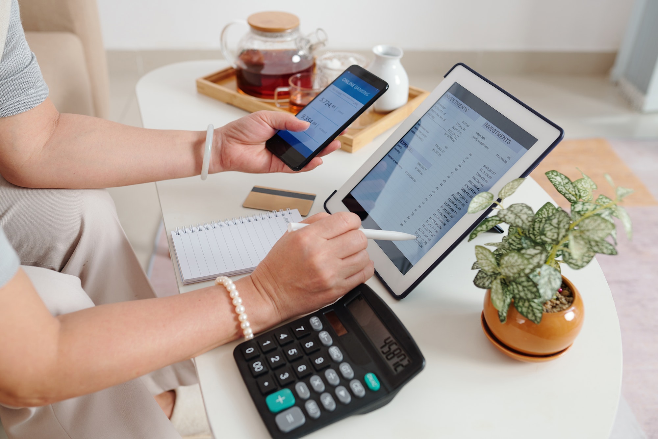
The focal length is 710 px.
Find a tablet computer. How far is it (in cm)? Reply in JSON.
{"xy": [442, 172], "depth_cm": 72.3}
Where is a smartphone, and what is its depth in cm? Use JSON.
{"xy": [327, 117], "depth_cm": 83.7}
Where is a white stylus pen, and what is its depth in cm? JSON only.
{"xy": [367, 233], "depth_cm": 69.9}
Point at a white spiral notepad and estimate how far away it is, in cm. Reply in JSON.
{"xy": [229, 244], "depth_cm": 75.6}
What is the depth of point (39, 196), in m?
0.800
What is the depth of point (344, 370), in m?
0.613
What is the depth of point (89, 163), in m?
0.809
